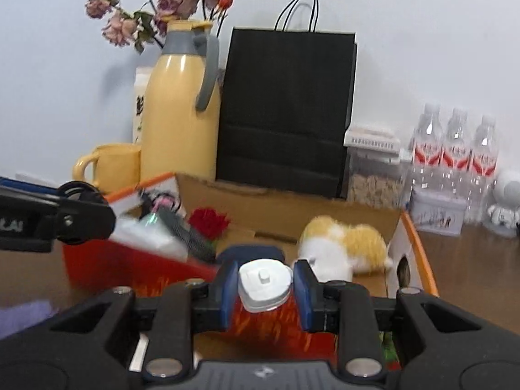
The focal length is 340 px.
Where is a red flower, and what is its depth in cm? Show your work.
Position in the image: (209, 220)
Edge pixels: (191, 213), (225, 231)
Size in the image = √((225 − 191)² + (231 − 213)²) = 38 px
Physical size ≈ 5.1 cm
Depth = focal length × physical size ÷ size in the image = 340 × 5.1 ÷ 38 = 45.6 cm
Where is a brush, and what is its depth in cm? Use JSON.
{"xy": [191, 234], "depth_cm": 34.4}
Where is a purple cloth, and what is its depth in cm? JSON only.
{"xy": [5, 319], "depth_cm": 20.6}
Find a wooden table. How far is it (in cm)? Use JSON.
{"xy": [516, 292], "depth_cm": 34.9}
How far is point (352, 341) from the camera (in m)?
0.066
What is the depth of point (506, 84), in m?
0.561
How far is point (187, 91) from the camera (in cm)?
52.6
